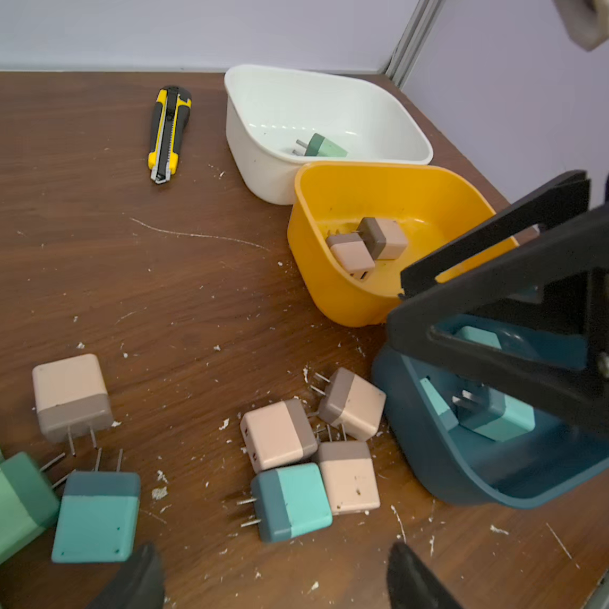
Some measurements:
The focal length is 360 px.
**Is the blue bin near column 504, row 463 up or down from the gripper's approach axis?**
down

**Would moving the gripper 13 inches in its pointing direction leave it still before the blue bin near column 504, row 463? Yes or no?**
no

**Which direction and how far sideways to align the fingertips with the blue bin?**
right by 8.4 inches

